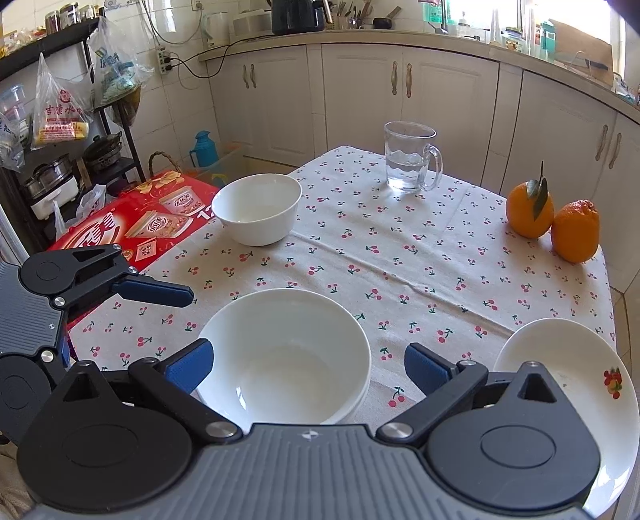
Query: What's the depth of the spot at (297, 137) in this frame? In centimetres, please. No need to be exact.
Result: 145 centimetres
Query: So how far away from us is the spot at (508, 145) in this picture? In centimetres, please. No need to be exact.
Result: 84 centimetres
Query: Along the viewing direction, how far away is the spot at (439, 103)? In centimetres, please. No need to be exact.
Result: 91 centimetres
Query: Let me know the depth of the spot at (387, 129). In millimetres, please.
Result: 389 millimetres
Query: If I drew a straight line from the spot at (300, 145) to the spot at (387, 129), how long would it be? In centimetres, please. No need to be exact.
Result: 120 centimetres
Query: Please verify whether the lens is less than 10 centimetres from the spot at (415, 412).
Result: Yes
